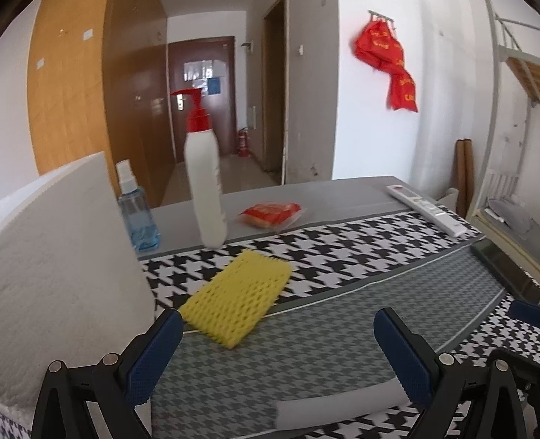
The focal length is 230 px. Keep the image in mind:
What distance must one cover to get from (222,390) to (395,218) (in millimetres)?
359

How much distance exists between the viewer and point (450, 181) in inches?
67.96

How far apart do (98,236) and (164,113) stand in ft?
10.703

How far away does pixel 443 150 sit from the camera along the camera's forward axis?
4.992 feet

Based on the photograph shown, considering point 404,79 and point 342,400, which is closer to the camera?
point 342,400

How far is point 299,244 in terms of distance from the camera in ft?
0.981

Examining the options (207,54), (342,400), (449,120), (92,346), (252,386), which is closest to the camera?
(92,346)

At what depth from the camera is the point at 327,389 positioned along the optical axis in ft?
0.446

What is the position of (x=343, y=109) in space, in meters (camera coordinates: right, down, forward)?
(0.410, -0.640, 1.173)

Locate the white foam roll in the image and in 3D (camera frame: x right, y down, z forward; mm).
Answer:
(342, 406), at (49, 126, 114)

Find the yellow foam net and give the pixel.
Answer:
(239,295)

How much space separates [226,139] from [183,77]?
1.282 metres

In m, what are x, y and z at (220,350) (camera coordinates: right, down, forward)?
(-0.043, 0.109, 0.169)

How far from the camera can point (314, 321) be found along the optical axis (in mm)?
194

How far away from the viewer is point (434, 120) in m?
1.351

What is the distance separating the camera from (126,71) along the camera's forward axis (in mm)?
1156

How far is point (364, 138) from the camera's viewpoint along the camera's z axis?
129.7 cm

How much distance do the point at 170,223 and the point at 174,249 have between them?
0.079 m

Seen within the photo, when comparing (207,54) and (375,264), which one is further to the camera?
(207,54)
